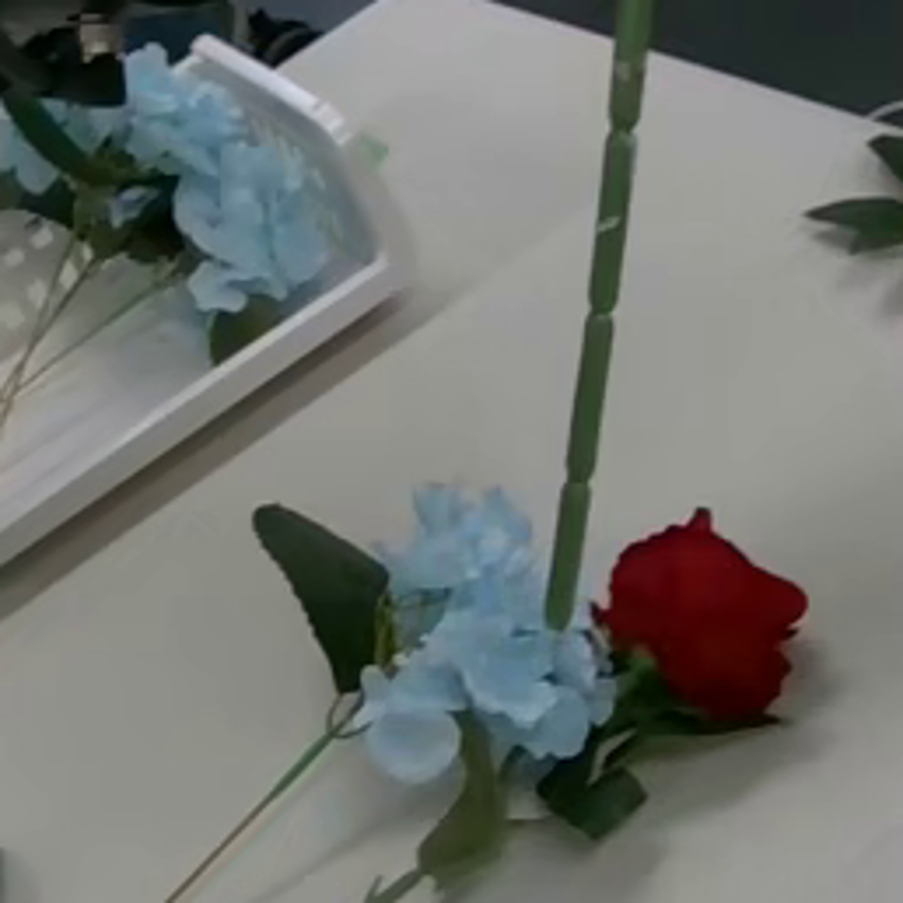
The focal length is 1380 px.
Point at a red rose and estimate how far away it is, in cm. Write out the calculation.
Position in the image: (719, 631)
Edges: (626, 549), (783, 682)
Size in pixels = √((783 − 626)² + (682 − 549)²) = 206 px
True size ≈ 7.9 cm
Distance = focal length × true size ÷ size in pixels = 1380 × 7.9 ÷ 206 = 52.9 cm
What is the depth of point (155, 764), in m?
0.660
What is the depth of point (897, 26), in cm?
219.3
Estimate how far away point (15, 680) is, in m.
0.749
